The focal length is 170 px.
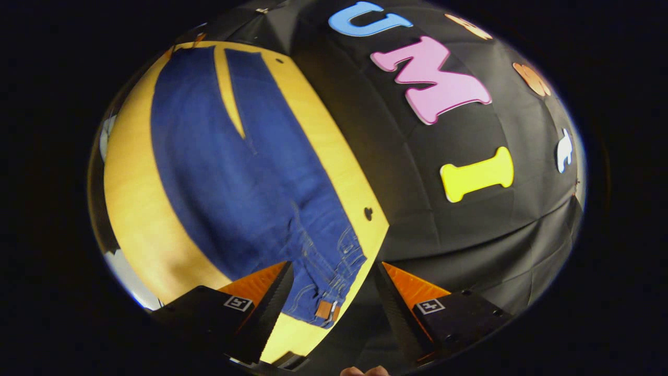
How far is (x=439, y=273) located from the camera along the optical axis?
542 millimetres

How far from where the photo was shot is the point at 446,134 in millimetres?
391

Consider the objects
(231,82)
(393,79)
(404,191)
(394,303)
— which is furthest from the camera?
(404,191)

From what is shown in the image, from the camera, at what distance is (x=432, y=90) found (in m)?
0.327

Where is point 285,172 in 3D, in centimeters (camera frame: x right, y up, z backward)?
(-10.4, 4.7, -34.1)

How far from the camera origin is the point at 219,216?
204 millimetres

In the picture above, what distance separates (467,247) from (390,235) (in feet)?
1.257

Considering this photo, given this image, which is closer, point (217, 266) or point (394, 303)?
point (394, 303)

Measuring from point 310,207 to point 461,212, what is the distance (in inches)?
21.01

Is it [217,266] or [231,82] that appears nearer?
[217,266]

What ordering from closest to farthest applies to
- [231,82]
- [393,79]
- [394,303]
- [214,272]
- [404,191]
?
[394,303] < [214,272] < [231,82] < [393,79] < [404,191]

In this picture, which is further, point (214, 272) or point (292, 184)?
point (292, 184)

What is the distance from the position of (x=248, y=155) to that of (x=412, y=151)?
48.0 cm

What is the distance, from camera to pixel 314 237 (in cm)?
34.3

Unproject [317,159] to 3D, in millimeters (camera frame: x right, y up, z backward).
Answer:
(-47, 100, -442)

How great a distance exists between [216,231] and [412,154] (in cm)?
57.1

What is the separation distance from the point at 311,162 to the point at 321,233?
20.3 centimetres

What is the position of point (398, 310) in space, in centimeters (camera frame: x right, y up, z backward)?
(3.5, -7.5, -6.5)

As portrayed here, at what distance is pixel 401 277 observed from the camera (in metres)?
0.105

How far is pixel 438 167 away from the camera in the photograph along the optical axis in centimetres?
46.5

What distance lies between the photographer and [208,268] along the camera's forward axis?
0.528 ft

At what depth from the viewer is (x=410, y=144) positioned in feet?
1.602

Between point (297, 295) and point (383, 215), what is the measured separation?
21.42 inches
